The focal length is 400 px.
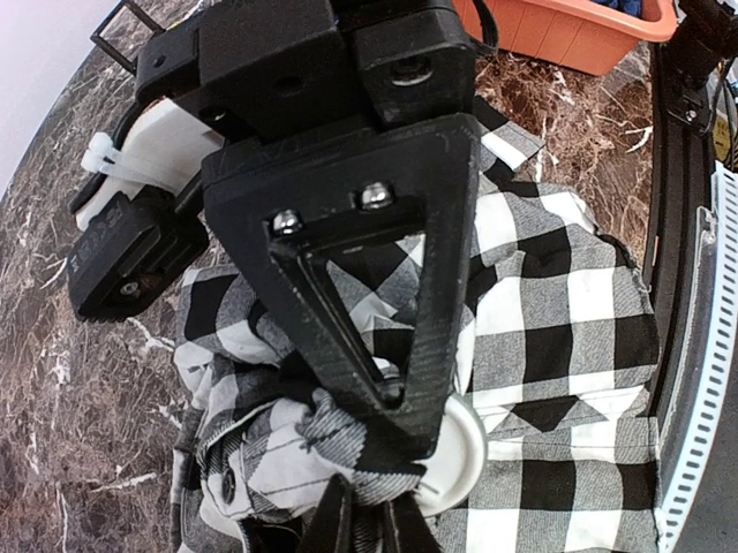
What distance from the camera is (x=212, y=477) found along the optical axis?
0.12 m

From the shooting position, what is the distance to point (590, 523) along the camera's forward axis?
0.657 feet

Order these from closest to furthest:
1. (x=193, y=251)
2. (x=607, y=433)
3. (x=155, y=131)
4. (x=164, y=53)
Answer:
1. (x=164, y=53)
2. (x=155, y=131)
3. (x=193, y=251)
4. (x=607, y=433)

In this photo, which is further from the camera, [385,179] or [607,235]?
[607,235]

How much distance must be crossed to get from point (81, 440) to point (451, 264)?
0.38 m

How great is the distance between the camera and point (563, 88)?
32.1cm

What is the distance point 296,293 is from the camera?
0.09 meters

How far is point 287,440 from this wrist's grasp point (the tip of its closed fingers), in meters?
0.03

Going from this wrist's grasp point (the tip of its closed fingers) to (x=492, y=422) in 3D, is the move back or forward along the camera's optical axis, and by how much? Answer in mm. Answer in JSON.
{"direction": "forward", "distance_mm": 162}

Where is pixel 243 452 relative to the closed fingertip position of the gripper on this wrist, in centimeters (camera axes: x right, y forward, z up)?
(-4.0, 2.4, -0.2)

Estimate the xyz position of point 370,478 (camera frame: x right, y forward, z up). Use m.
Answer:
(0.003, 0.085, -0.047)

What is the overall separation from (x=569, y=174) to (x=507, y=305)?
5.27 inches

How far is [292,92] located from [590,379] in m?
0.28

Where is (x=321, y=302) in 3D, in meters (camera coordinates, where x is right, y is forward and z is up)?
(-0.009, 0.095, -0.006)

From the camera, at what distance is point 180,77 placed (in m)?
0.07

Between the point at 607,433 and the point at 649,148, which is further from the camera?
the point at 649,148

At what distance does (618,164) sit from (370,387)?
13.27 inches

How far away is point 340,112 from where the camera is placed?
0.08m

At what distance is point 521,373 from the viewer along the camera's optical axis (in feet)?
0.86

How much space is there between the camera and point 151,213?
0.350 ft

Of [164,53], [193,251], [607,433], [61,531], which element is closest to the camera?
[164,53]

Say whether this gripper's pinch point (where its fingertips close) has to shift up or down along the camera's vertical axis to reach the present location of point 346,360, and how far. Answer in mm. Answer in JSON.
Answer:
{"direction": "up", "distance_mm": 35}

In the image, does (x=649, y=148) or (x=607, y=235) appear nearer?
(x=607, y=235)

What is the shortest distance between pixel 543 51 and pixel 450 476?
37.7 centimetres

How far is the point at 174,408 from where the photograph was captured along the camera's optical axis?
0.28 meters

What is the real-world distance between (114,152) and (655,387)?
370 mm

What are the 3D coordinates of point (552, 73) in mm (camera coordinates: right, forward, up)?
(193, 326, 205)
